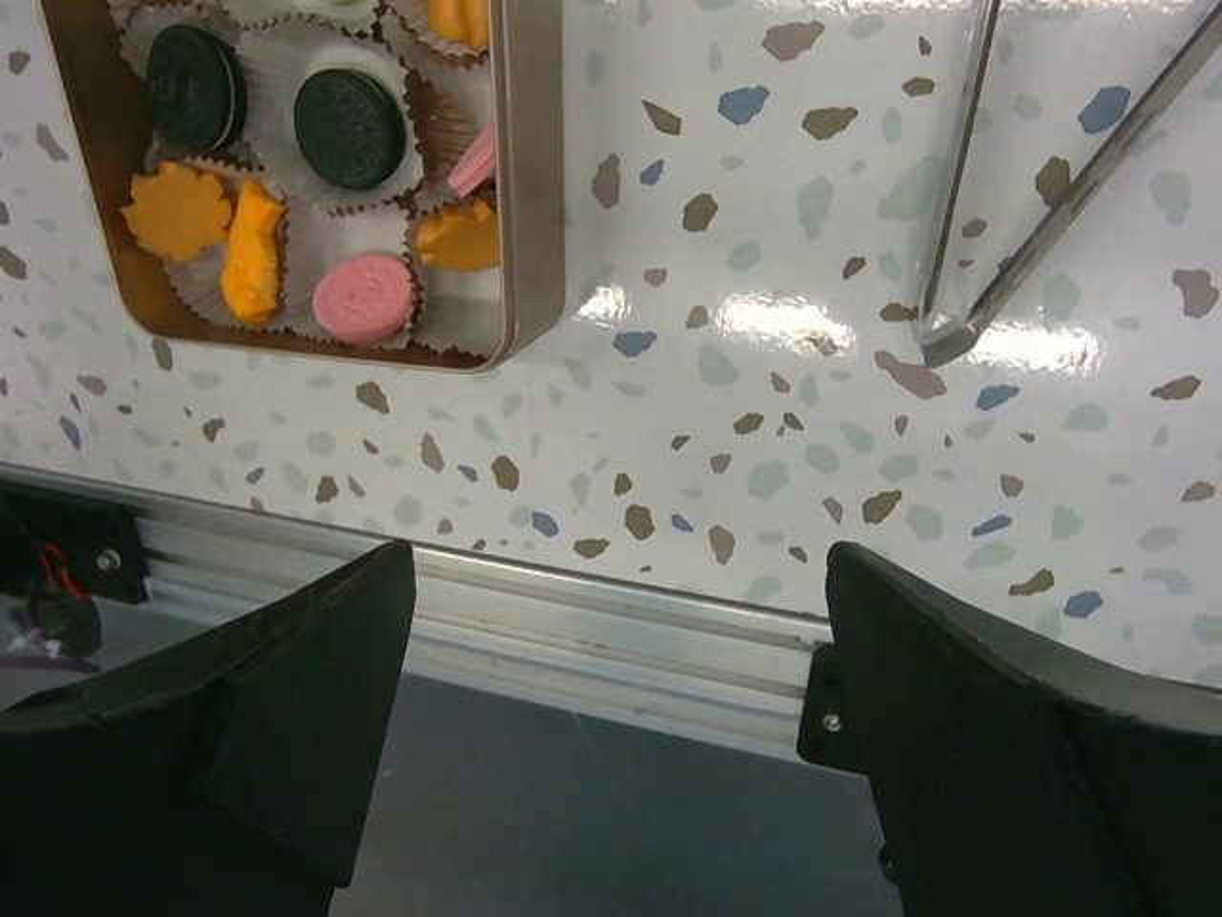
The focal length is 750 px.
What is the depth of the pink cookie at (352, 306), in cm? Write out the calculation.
True span ≈ 4.4 cm
Endpoints: (319, 323), (411, 277)
Apparent span = sqrt((411 - 319)^2 + (323 - 277)^2) = 103 px
Depth = focal length * true span / apparent span = 750 * 4.4 / 103 = 32.0 cm
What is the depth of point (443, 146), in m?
0.294
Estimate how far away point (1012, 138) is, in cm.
25.9
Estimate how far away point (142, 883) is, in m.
0.068
